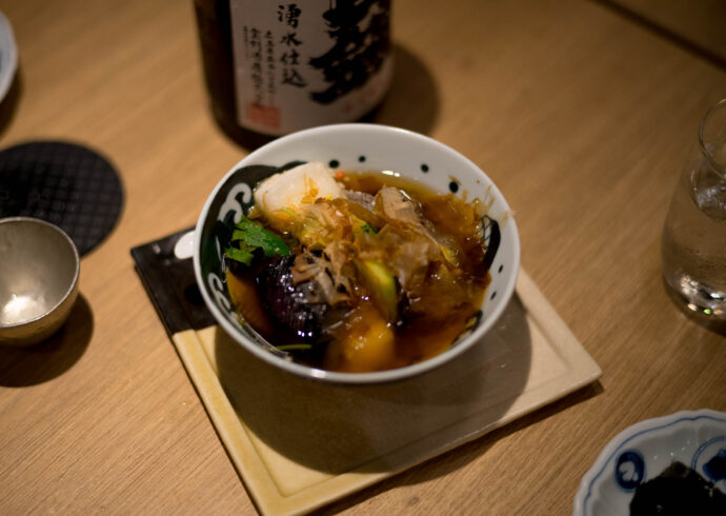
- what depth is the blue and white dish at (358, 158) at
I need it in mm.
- 486 mm.
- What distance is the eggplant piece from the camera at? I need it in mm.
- 429 mm.
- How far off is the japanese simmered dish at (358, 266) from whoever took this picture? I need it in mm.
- 435 mm.
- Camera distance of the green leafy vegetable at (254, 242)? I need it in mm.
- 449 mm.
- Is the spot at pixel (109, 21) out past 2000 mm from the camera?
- No.
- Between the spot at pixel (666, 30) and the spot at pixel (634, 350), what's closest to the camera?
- The spot at pixel (634, 350).
